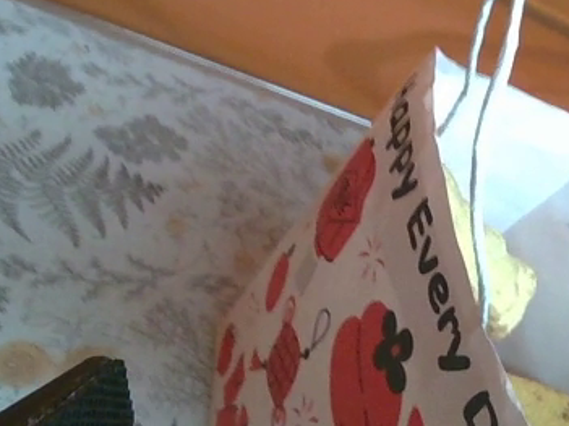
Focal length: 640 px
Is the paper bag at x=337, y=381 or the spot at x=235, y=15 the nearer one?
the paper bag at x=337, y=381
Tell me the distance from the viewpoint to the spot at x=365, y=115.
71.2 centimeters
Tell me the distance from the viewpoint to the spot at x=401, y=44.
64.1 centimeters
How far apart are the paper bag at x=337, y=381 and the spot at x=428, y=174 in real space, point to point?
9.5 centimeters
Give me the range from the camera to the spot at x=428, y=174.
22.3 centimeters
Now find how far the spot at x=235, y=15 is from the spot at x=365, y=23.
12.9 centimeters
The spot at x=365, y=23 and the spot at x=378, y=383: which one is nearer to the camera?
the spot at x=378, y=383
